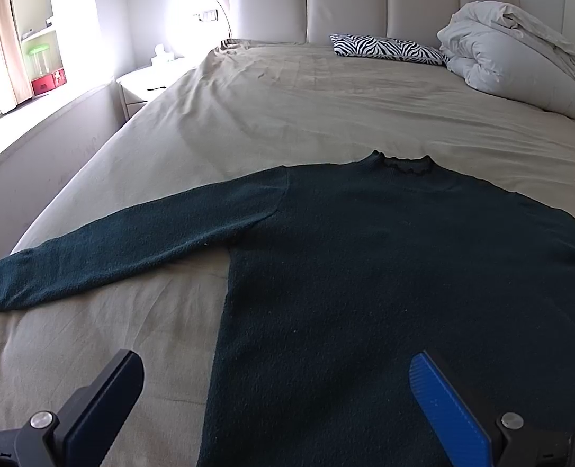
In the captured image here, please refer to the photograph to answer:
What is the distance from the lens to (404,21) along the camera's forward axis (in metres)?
1.451

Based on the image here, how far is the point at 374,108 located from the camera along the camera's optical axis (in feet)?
2.416

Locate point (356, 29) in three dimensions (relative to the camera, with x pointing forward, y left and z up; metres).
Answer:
(1.524, -0.392, 1.137)

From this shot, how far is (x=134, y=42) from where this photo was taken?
1.756m

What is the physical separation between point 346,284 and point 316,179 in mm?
188

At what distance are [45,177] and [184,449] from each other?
138.6 centimetres

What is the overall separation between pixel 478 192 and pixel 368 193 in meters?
0.185

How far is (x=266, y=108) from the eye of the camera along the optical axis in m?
0.697

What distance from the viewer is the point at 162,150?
1.744 ft

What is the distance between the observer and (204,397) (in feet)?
0.692

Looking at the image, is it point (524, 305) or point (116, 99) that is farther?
point (116, 99)

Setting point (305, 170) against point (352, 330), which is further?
point (305, 170)

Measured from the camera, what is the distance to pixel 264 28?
5.157ft

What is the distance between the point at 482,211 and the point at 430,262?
0.155m

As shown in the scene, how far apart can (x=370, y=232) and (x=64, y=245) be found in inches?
14.53

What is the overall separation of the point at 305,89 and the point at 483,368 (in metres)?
0.829

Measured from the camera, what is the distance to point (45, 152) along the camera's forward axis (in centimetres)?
108.6

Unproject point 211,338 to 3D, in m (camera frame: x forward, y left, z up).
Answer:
(0.251, 0.062, -0.085)

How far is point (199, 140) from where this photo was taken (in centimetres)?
55.8

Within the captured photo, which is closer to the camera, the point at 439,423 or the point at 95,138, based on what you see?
the point at 439,423

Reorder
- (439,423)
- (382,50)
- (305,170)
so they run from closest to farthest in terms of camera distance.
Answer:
(439,423) < (305,170) < (382,50)

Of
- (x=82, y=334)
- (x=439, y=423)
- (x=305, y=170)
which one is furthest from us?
(x=305, y=170)

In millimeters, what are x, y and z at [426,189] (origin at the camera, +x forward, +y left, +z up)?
(433, -199, 64)
